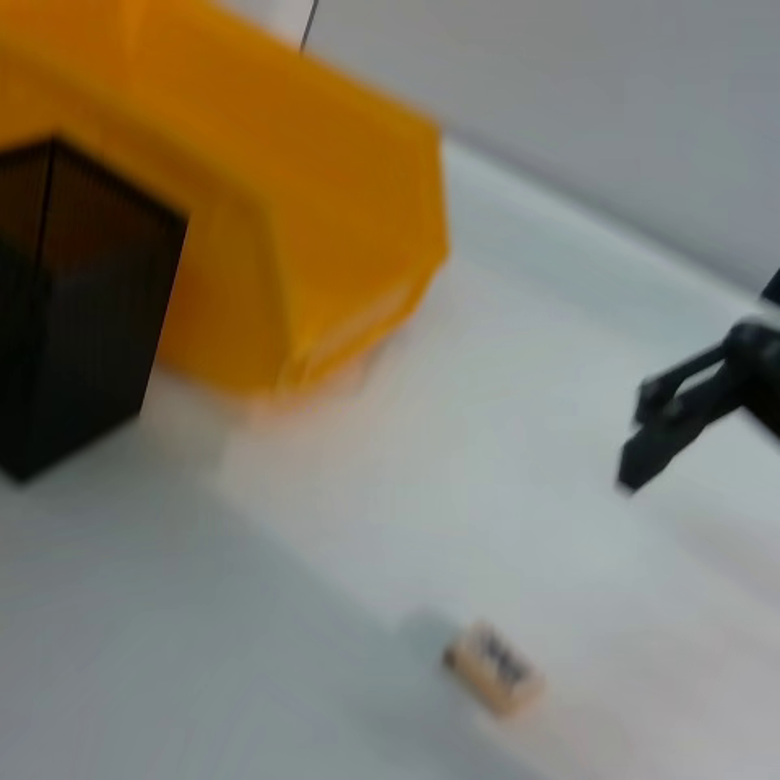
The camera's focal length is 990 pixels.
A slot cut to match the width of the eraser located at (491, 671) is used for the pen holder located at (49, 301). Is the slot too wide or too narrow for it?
too narrow
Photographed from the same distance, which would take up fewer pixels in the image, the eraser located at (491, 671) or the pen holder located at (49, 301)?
the eraser
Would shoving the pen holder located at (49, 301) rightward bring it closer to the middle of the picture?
yes
